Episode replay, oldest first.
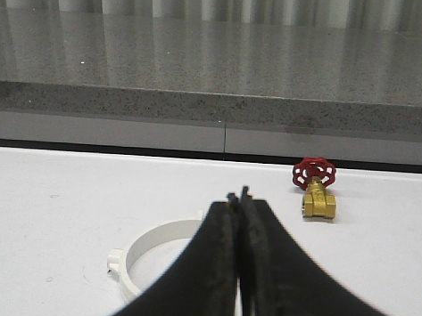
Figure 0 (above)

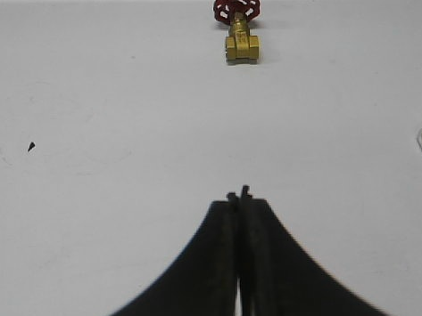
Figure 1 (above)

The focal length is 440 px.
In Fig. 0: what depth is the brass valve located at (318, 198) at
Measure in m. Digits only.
0.480
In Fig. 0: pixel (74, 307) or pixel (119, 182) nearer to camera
pixel (74, 307)
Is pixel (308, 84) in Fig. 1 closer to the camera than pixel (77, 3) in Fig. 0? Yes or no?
Yes.
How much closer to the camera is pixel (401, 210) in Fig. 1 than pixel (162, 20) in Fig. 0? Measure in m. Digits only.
0.748
